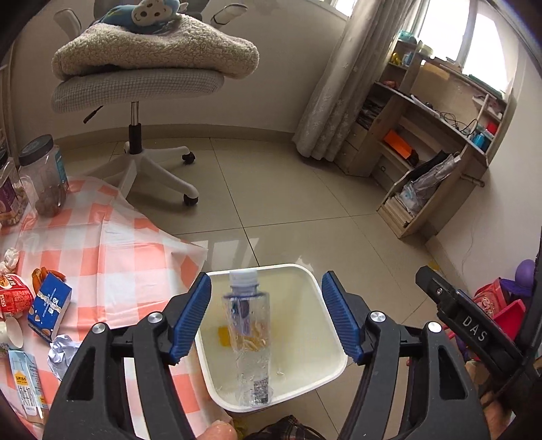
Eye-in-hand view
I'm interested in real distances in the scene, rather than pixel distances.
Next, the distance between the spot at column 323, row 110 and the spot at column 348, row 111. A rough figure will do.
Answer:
7 in
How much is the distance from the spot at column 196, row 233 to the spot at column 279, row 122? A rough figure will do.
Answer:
40 in
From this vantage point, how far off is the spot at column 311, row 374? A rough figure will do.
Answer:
13 in
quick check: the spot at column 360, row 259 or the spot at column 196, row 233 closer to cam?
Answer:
The spot at column 196, row 233
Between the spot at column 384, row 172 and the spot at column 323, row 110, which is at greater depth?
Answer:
The spot at column 384, row 172
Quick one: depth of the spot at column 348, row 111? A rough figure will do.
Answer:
44 in
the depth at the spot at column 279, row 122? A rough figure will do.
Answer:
52 in
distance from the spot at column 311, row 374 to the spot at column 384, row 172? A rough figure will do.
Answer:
64 in
